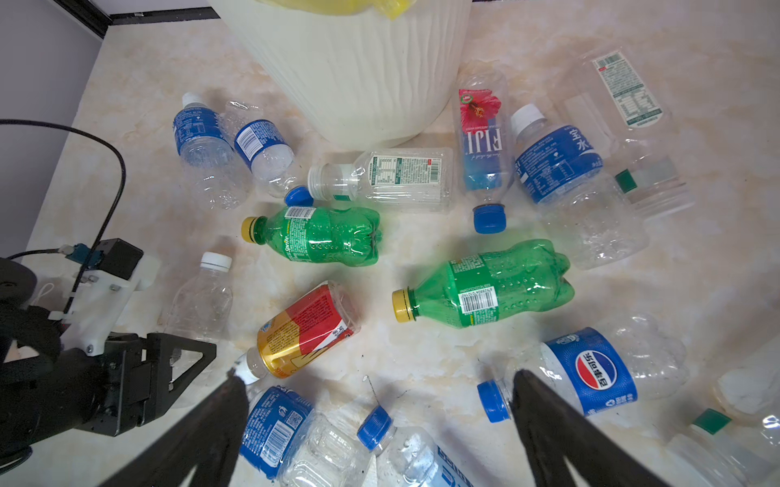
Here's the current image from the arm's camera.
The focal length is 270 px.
(1) Which way would a fan aimed from the green bottle seen at [483, 288] at the Pepsi bottle seen at [607, 366] push the air, right or left as seen by the camera?
Solution: Right.
(2) If the picture were flipped upside down, would the green bottle seen at [483, 288] be above the Pepsi bottle seen at [607, 366]?
Solution: No.
(3) Horizontally in the camera view, the space between the white cap seen at [212, 261] and the yellow cap seen at [402, 305] lies on which side of the white cap seen at [212, 261], right or left?
Solution: Right.
(4) To set a cup at the far left of the pair in the image, next to which object should it go, the white cap seen at [212, 261] or the Pepsi bottle seen at [607, 366]?
Solution: The white cap.
